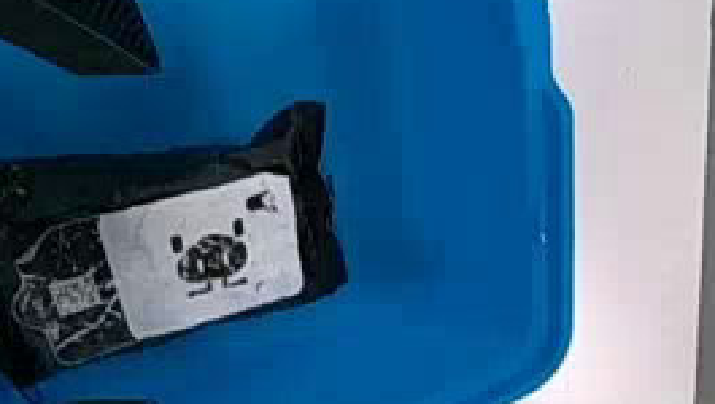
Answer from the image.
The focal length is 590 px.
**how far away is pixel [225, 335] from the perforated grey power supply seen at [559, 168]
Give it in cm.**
Not in this picture.

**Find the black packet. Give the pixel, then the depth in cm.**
[203, 262], 20.6 centimeters

